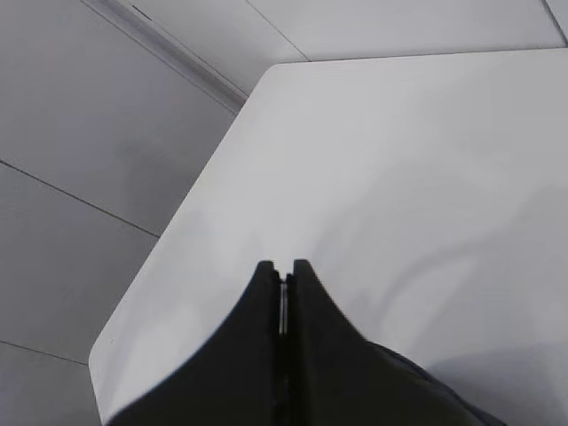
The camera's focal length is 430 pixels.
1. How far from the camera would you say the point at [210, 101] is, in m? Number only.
1.173
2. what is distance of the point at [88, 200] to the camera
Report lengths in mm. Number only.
1159
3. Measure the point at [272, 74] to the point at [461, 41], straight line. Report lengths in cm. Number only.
42.7
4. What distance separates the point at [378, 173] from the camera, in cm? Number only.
45.6
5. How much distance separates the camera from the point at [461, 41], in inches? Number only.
17.3
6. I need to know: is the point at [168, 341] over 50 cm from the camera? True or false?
true
